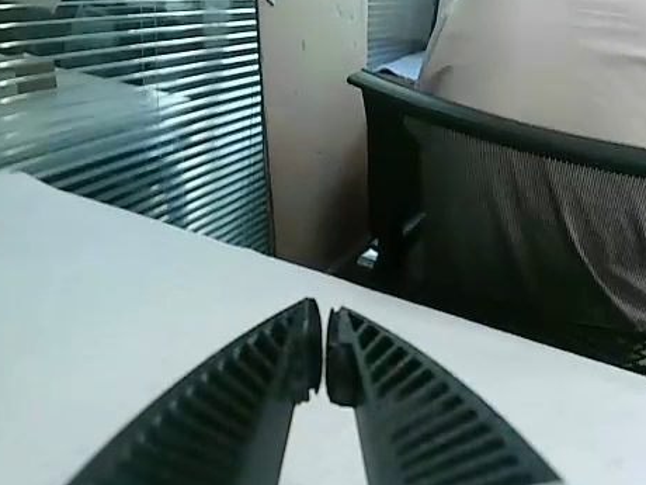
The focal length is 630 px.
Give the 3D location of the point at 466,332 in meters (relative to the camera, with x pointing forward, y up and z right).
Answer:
(0.649, -0.094, 0.150)

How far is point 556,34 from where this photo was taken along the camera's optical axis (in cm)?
72.5

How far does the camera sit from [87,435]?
48.3 cm

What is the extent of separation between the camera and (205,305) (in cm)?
66.9

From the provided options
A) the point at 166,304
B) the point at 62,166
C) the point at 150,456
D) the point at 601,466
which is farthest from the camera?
the point at 62,166

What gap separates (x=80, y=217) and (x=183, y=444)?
2.712 feet

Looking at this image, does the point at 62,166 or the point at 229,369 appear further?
the point at 62,166

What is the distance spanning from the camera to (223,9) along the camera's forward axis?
120.3cm

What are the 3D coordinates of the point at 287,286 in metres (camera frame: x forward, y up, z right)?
(0.720, -0.049, -0.040)

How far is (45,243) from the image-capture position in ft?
2.566

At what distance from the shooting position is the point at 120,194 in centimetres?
110.5

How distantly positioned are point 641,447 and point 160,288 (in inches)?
19.24

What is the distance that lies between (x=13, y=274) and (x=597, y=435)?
1.969ft

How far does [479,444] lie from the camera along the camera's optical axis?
9.1 cm

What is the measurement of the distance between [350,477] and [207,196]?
3.005ft

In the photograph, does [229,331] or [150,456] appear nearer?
[150,456]

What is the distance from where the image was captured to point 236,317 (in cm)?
64.8

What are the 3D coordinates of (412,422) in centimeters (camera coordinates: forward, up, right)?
(9.8, -2.8, 1.4)

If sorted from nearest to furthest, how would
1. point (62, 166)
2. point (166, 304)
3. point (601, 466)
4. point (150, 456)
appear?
point (150, 456)
point (601, 466)
point (166, 304)
point (62, 166)

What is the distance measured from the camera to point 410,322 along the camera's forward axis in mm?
655

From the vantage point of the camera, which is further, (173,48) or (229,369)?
(173,48)

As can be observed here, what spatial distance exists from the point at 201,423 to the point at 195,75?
115.1 cm

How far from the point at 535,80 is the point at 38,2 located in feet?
2.179
